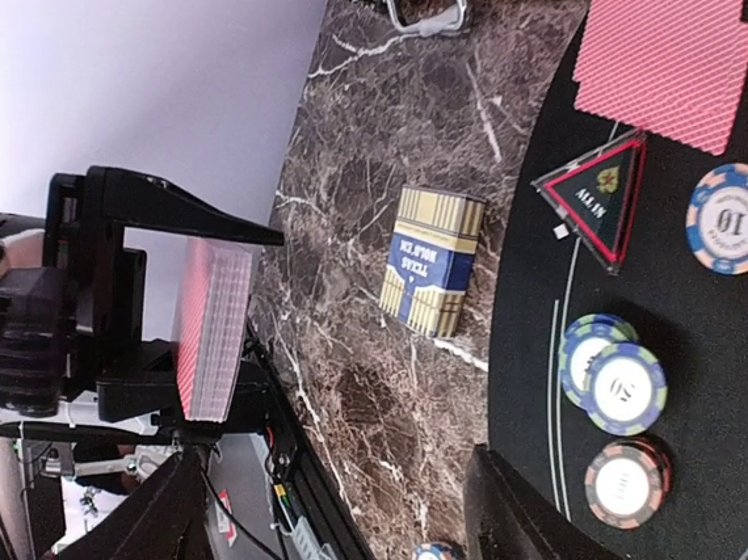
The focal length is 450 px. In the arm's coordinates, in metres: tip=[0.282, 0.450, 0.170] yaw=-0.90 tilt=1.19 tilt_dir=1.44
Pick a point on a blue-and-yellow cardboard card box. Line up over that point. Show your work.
Blue-and-yellow cardboard card box: at (440, 222)
Spot straight below the gripper: (607, 414)
Offset right in the image ≈ -0.101 m
Offset up in the image ≈ 0.115 m
Image right, in the arm's axes = (cos(yaw), sin(yaw)) = (cos(-0.90), sin(-0.90)) = (0.622, -0.783)
Image up, in the arm's axes = (-sin(yaw), cos(yaw)) = (0.783, 0.622)
Move = offset right × image right + offset up × image up = -0.101 × (0.622, -0.783) + 0.115 × (0.783, 0.622) = (0.027, 0.151) m
Target = tip + move = (0.282, 0.450) + (0.027, 0.151) = (0.309, 0.601) m
Distance to move = √(0.027² + 0.151²) = 0.153 m
Lined up before the move (within 0.02 m)? 0.153 ≥ 0.02, so no
